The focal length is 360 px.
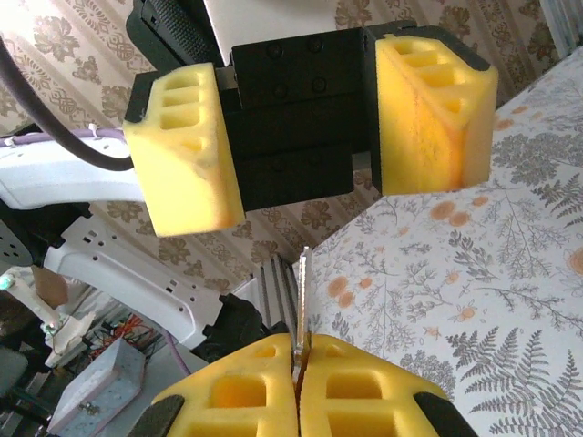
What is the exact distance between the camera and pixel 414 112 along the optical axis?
99 mm

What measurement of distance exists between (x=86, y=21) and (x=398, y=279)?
642 millimetres

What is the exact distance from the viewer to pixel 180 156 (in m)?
0.082

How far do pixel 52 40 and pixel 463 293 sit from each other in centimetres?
73.0

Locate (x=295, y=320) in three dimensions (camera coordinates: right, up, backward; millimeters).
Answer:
(2, -169, -584)

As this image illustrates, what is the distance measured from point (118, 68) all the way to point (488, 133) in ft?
2.210

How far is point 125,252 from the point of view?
0.400 metres

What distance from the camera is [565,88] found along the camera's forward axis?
1.866 ft

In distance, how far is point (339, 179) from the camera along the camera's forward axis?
14.4cm

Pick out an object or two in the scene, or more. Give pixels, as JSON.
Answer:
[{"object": "key", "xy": [302, 289]}]

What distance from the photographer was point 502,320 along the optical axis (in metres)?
0.367

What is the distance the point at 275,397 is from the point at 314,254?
0.635 m

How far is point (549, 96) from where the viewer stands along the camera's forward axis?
58.1cm

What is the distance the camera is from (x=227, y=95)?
133mm

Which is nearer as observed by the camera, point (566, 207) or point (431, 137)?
point (431, 137)

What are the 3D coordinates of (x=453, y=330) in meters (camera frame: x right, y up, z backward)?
(0.177, -0.126, -0.394)

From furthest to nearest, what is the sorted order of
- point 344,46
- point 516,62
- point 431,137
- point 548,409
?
point 516,62 → point 548,409 → point 344,46 → point 431,137

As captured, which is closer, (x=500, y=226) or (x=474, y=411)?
(x=474, y=411)
